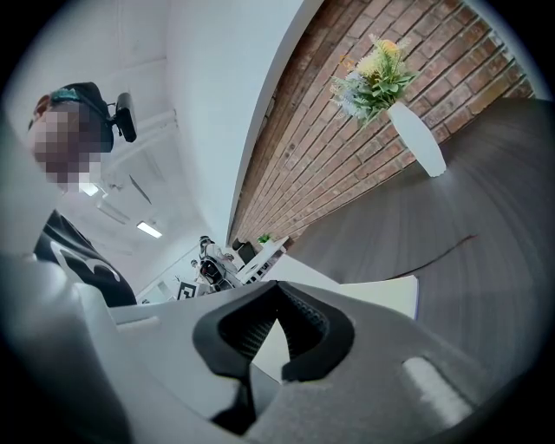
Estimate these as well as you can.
| the pale page at pixel (381,296) camera distance (inches) | 6 |
| depth reading for the surface at (293,139) (inches) | 25 |
| the surface at (394,203) range from camera (inches) | 12 |
